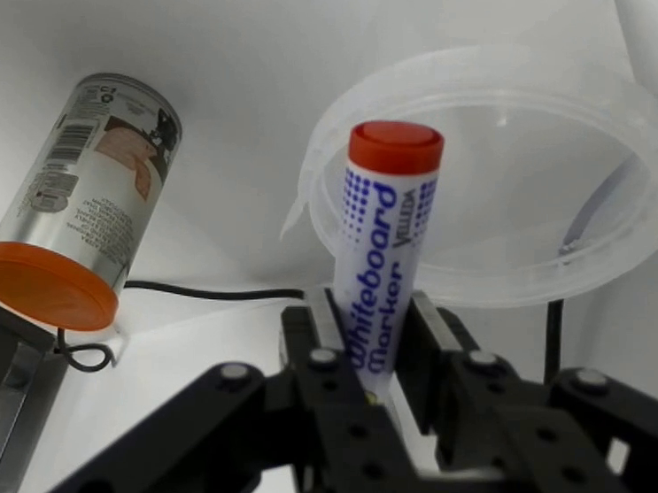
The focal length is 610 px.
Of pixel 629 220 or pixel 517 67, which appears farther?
pixel 629 220

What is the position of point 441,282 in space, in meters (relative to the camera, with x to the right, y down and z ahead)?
(0.043, 0.014, 0.246)

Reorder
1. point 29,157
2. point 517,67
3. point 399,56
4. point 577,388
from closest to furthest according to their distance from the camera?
point 577,388, point 517,67, point 399,56, point 29,157

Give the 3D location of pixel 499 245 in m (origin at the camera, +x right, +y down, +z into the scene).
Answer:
(0.107, 0.000, 0.415)

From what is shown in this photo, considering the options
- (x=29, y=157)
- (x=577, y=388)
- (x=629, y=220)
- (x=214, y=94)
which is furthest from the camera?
(x=29, y=157)

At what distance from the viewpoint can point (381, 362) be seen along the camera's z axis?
0.551 ft

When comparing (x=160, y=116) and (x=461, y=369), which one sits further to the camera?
(x=160, y=116)

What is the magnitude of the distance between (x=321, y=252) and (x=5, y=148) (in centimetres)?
24.9

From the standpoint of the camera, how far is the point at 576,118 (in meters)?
0.154

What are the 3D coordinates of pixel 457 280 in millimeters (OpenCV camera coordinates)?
(48, 13, 242)

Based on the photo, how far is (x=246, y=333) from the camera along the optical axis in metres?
0.550

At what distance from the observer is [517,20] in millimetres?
286

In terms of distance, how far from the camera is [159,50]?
0.325 m

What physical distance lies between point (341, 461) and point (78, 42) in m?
0.313

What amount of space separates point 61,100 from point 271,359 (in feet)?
0.881

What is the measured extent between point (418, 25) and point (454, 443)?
0.216 meters

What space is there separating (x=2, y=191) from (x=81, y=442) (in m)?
0.318

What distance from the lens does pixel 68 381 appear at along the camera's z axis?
2.374ft

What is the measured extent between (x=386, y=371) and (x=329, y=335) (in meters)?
0.036

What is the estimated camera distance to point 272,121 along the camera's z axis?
1.176ft

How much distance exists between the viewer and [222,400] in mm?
112

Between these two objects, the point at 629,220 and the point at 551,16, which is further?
the point at 551,16

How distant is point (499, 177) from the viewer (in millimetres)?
367
